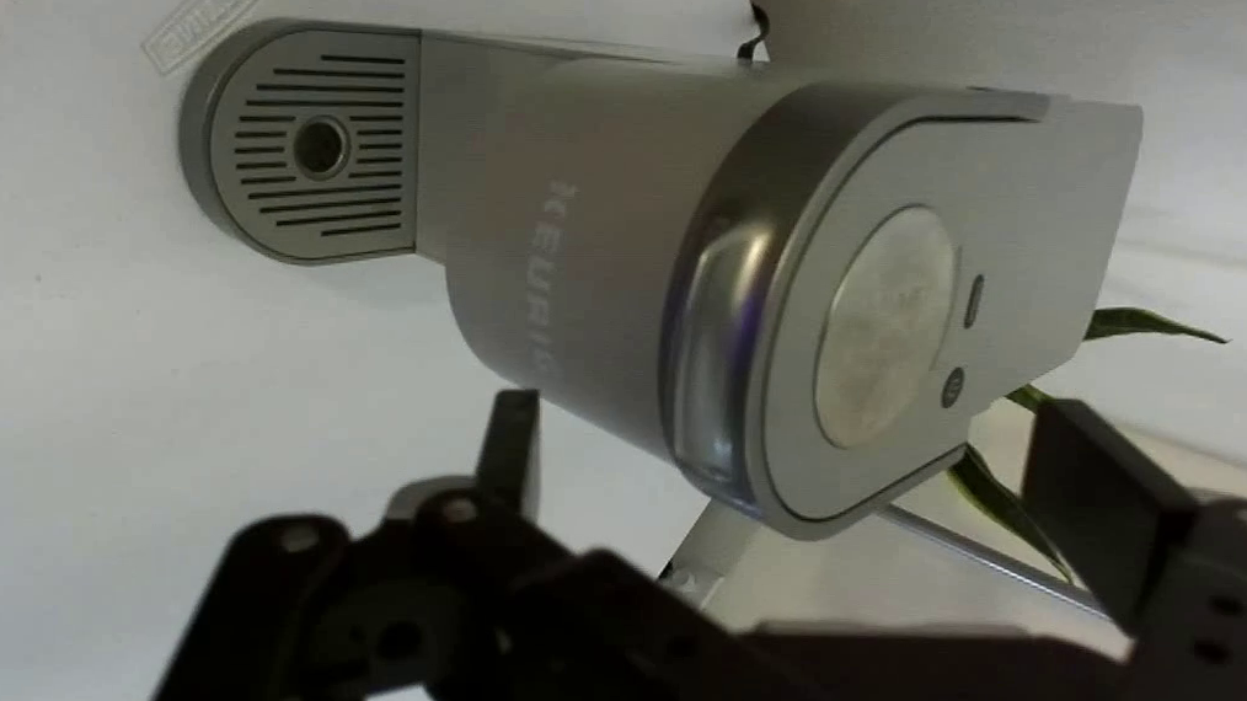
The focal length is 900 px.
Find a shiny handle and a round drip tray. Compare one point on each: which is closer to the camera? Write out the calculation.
Shiny handle: pixel (728, 344), depth ≈ 19.3 cm
Round drip tray: pixel (316, 142), depth ≈ 42.1 cm
Compare the depths: 19.3 < 42.1
Closer: shiny handle
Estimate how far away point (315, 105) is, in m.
0.411
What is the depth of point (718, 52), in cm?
63.1
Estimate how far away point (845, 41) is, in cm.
88.3
